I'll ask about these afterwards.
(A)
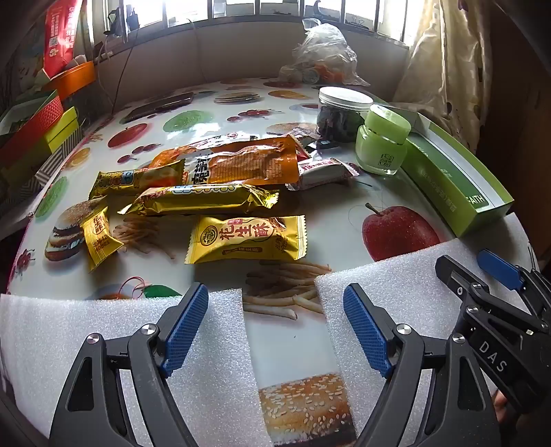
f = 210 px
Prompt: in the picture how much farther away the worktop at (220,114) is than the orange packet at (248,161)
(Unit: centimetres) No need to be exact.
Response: About 13 centimetres.

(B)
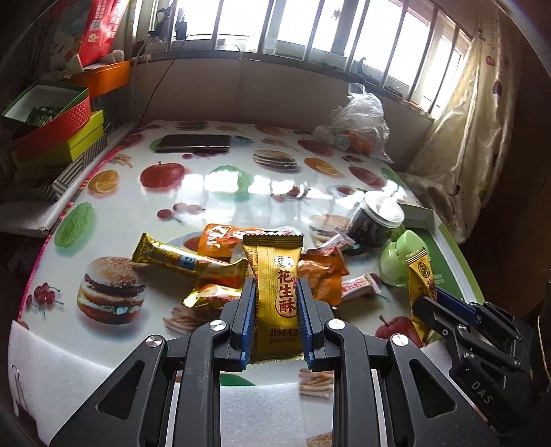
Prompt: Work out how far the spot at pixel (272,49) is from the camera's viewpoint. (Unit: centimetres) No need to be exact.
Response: About 46 centimetres.

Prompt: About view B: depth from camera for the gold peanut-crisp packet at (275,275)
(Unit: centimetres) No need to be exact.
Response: About 12 centimetres.

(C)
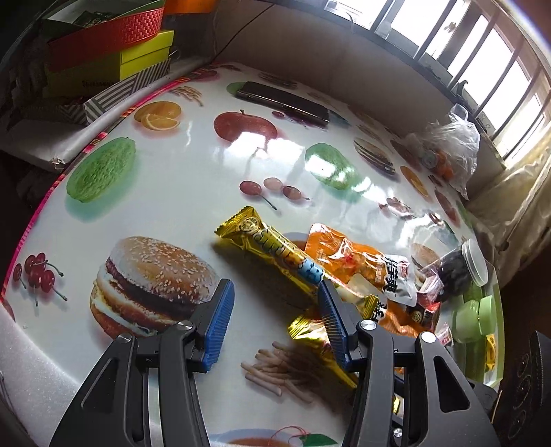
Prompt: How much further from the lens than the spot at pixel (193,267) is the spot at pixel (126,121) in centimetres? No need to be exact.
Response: About 5 centimetres.

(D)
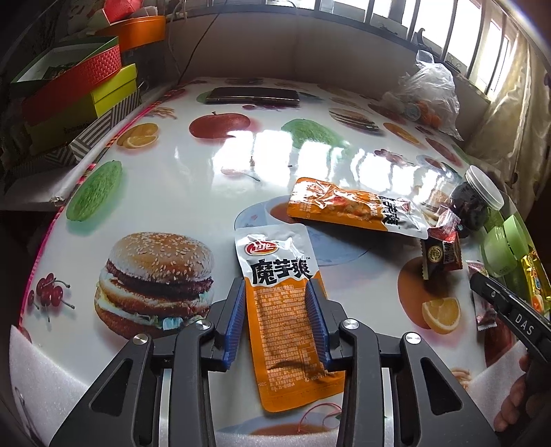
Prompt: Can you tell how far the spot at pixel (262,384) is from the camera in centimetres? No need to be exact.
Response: About 9 centimetres.

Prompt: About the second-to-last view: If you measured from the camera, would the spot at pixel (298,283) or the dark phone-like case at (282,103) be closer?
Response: The spot at pixel (298,283).

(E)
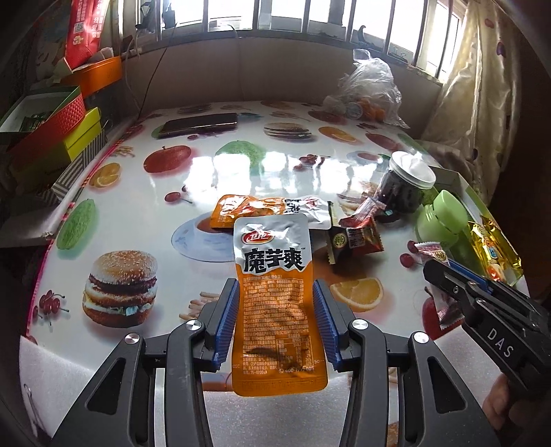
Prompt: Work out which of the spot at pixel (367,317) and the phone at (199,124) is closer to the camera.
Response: The spot at pixel (367,317).

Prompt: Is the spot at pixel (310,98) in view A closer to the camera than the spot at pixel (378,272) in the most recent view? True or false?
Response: False.

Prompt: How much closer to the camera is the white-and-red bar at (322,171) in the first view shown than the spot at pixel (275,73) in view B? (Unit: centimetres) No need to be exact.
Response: 32 centimetres.

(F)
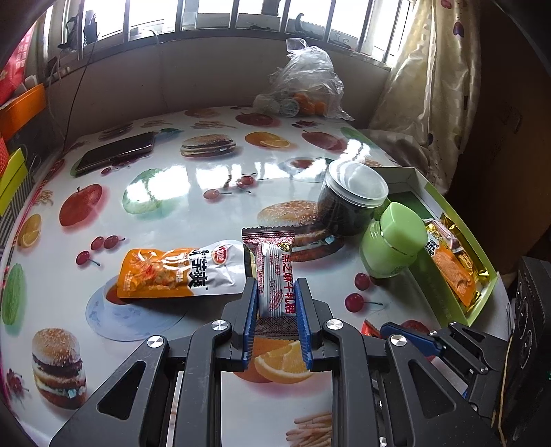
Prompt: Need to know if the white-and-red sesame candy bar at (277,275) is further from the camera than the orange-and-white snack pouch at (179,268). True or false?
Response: False.

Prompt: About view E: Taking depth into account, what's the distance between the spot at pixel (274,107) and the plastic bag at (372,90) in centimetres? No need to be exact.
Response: About 26 centimetres.

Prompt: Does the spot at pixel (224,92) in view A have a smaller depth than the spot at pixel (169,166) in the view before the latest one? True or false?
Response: False.

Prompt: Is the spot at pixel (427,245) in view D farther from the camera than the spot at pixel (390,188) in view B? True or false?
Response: False.

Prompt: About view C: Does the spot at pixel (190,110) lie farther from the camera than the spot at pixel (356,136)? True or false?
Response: False.

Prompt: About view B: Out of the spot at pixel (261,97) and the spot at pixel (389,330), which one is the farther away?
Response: The spot at pixel (261,97).

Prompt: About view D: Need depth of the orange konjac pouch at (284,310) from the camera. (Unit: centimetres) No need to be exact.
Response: About 12 centimetres.

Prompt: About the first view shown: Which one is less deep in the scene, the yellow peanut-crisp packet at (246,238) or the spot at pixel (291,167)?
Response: The yellow peanut-crisp packet at (246,238).

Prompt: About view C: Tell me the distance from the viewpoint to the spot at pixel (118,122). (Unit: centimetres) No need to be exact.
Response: About 19 centimetres.

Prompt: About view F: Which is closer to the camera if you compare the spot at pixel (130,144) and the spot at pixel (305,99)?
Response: The spot at pixel (130,144).

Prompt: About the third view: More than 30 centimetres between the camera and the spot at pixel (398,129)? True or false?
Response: True.

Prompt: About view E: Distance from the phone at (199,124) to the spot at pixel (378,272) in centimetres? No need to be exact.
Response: About 40 centimetres.

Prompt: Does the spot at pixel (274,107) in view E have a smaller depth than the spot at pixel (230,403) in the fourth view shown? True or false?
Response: False.

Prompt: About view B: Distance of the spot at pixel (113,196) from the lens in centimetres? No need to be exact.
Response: About 27 centimetres.

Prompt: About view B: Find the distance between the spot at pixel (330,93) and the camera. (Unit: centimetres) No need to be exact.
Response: About 54 centimetres.

